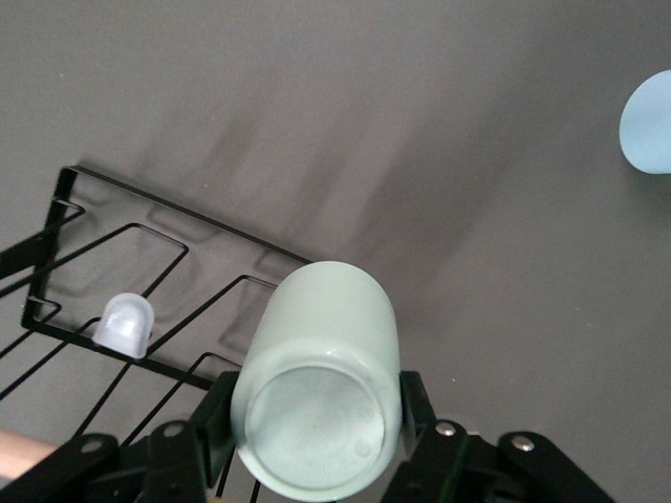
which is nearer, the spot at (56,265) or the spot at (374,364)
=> The spot at (374,364).
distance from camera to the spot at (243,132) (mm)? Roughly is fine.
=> 289 mm.
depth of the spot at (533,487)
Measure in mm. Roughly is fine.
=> 93 mm.
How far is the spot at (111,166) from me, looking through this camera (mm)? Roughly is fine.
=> 289 mm.
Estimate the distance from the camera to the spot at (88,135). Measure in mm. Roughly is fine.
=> 283 mm.
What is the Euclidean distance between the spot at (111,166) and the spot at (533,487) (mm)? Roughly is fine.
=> 308 mm.
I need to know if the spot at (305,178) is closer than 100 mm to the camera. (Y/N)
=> N.
